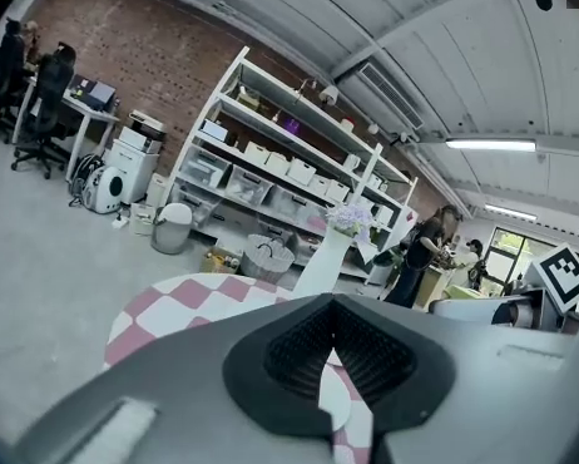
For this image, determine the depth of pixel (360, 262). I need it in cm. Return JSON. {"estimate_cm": 312.1}
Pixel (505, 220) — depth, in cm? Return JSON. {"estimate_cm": 323.8}
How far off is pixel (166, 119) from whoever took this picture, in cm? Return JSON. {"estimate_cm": 195.4}
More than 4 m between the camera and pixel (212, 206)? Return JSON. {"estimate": false}
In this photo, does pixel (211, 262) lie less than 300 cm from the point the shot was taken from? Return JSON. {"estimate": true}
